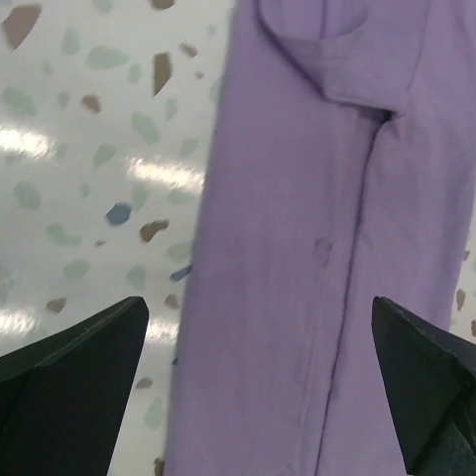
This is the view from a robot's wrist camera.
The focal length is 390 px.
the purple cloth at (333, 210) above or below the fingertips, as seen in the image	Above
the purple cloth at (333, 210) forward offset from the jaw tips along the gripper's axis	133 millimeters
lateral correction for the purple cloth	Right
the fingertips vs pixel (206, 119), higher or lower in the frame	Lower
